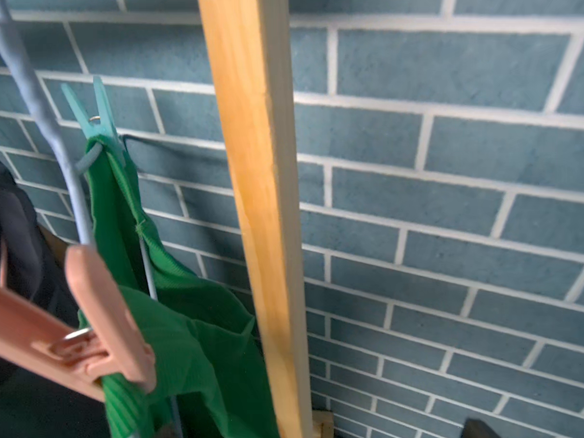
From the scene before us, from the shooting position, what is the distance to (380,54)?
20.3 centimetres

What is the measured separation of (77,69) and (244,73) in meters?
0.28

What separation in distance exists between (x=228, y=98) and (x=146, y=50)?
0.21m

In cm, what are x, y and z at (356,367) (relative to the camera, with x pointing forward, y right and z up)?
(37.4, 7.9, -16.8)

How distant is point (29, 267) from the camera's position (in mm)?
292

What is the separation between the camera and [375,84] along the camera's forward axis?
212mm

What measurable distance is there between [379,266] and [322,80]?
5.93 inches

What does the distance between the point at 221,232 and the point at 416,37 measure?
0.24 m

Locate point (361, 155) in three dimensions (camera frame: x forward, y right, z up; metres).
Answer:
(0.240, 0.052, 0.042)

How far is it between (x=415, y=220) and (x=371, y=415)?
295 mm

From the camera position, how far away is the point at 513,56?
0.578 ft

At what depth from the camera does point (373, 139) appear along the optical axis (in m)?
0.23

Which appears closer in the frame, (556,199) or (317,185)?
(556,199)

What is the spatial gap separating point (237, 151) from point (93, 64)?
0.26m

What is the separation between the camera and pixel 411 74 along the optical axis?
0.661 ft

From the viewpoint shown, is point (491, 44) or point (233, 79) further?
point (491, 44)

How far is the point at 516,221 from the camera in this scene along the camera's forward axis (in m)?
0.22

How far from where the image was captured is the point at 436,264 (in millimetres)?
261

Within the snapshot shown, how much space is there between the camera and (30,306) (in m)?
0.09

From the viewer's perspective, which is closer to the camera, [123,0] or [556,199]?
[556,199]

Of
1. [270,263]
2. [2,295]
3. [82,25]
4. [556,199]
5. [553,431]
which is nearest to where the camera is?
[2,295]

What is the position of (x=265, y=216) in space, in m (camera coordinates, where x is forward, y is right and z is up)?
(0.113, -0.009, 0.000)

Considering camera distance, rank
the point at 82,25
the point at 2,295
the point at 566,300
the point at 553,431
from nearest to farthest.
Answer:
the point at 2,295
the point at 566,300
the point at 82,25
the point at 553,431
